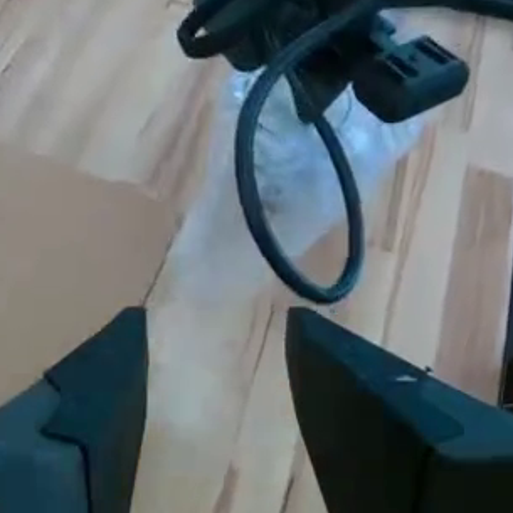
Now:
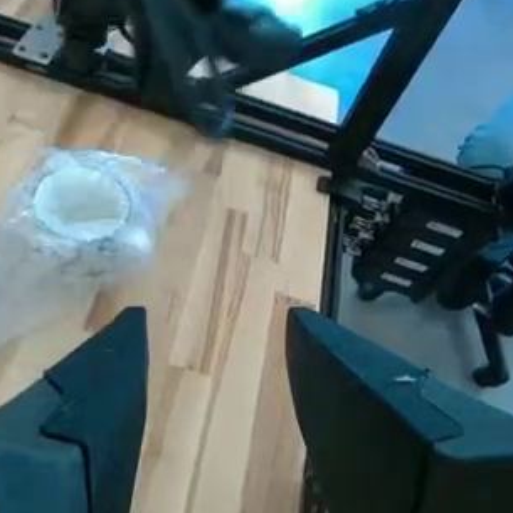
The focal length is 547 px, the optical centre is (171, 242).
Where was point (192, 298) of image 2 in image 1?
[371, 174]
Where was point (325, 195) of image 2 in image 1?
out of view
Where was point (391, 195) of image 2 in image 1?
out of view
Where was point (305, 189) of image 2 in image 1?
[501, 49]
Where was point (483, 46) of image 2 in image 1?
out of view
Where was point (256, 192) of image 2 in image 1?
hidden
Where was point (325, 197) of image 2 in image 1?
out of view
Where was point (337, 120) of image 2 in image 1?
out of view
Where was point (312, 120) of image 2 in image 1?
out of view
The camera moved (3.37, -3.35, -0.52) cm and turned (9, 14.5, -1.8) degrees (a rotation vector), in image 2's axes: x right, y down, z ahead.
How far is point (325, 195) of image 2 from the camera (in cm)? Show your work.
Same point in image 1: out of view, so can't triangulate
Estimated depth ≈ 69.2 cm
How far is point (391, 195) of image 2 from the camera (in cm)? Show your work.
Same point in image 1: out of view, so can't triangulate
Estimated depth ≈ 74.0 cm
